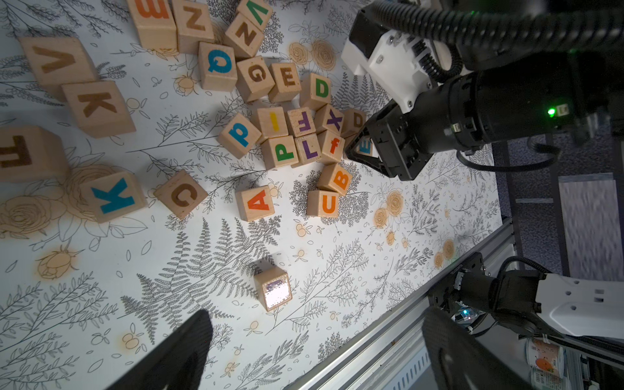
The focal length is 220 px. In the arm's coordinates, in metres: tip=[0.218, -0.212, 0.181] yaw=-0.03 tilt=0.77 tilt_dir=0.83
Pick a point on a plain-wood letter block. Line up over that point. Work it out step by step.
Plain-wood letter block: at (180, 192)
Spot straight below the gripper: (233, 256)
Gap right in the picture: about -0.050 m
Gap up in the picture: about 0.060 m
Picture right, in the arm's axes = (cos(yaw), sin(yaw)) = (cos(-0.03), sin(-0.03)) = (1.000, -0.030)
Picture up, in the arm's axes = (-sin(yaw), cos(yaw)) = (0.030, 1.000)
Move = gap right * picture right + gap up * picture up = -0.050 * (1.000, -0.030) + 0.060 * (0.030, 1.000) = (-0.048, 0.061) m
New position = tip + move = (0.218, -0.212) + (-0.048, 0.061) = (0.170, -0.151) m
Distance to move = sqrt((-0.048)^2 + 0.061^2) = 0.078 m
Already lined up (within 0.02 m)? 0.078 >= 0.02, so no
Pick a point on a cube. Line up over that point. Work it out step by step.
Cube: at (96, 102)
Spot straight below the gripper: (233, 256)
Gap right in the picture: about -0.106 m
Gap up in the picture: about 0.121 m
Picture right, in the arm's axes = (cos(yaw), sin(yaw)) = (cos(-0.03), sin(-0.03)) = (1.000, -0.030)
Picture up, in the arm's axes = (-sin(yaw), cos(yaw)) = (0.030, 1.000)
Move = gap right * picture right + gap up * picture up = -0.106 * (1.000, -0.030) + 0.121 * (0.030, 1.000) = (-0.102, 0.124) m
New position = tip + move = (0.218, -0.212) + (-0.102, 0.124) = (0.116, -0.088) m
Distance to move = sqrt((-0.102)^2 + 0.124^2) = 0.161 m
Already lined up (within 0.02 m)? 0.161 >= 0.02, so no
